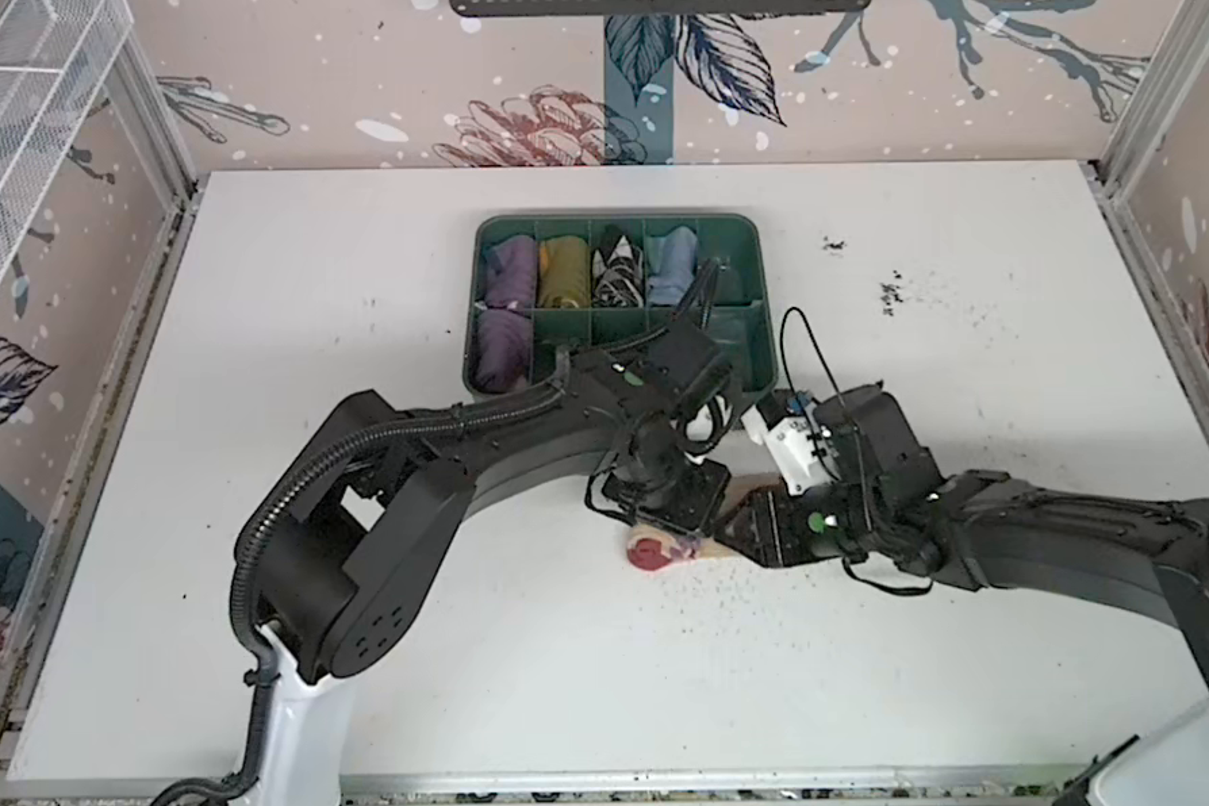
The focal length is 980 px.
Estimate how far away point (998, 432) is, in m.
0.987
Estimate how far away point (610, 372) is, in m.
0.718
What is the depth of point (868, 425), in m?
0.728
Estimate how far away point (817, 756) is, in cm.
81.1
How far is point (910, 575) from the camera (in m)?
0.688
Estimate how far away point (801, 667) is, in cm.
85.1
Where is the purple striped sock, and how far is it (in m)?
(502, 340), 0.980 m
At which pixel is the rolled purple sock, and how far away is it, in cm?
(509, 265), 106.0 cm
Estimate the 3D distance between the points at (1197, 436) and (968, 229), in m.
0.325
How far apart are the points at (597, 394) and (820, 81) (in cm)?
63.6
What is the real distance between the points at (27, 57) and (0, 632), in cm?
53.3
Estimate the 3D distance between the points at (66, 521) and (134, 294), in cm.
29.1
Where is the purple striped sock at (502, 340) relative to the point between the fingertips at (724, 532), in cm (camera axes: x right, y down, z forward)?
-21.1, -16.9, 8.0
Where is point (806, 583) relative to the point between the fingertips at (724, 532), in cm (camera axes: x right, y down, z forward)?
7.5, 4.6, -0.4
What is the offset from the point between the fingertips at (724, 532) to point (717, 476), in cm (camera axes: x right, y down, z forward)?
-1.5, -6.6, -7.0
